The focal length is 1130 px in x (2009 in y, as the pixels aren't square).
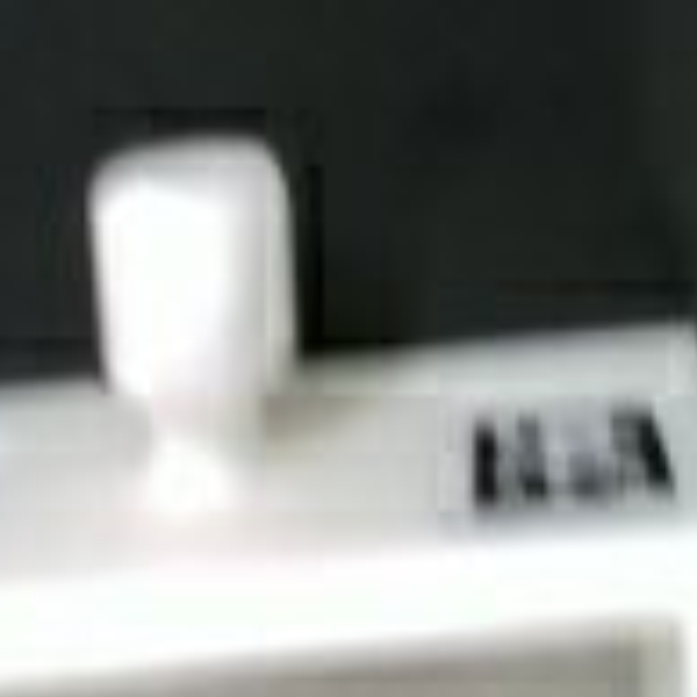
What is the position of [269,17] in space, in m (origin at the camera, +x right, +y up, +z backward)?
(-0.009, 0.022, -0.139)

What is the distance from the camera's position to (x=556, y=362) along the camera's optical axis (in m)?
0.135

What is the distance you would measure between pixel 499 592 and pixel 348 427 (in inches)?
1.12

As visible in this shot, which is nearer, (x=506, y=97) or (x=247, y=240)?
(x=247, y=240)

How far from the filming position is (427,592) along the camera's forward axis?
10.0cm

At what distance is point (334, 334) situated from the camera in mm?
144

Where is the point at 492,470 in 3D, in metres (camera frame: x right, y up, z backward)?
(0.014, -0.007, -0.111)

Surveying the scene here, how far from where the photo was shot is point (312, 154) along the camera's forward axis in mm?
141

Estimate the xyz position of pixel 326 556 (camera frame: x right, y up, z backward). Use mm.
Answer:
(-2, -10, -101)

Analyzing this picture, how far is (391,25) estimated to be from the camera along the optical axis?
13.7 centimetres

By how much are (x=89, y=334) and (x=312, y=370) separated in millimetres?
28

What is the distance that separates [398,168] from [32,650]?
55 mm

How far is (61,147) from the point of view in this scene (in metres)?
0.144

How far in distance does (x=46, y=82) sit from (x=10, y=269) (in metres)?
0.014

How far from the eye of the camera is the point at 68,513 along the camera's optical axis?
11.7 centimetres

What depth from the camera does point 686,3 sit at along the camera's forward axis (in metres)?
0.132

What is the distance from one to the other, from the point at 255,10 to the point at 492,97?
0.096 ft

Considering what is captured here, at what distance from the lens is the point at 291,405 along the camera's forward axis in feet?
0.426

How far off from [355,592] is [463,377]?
36 mm
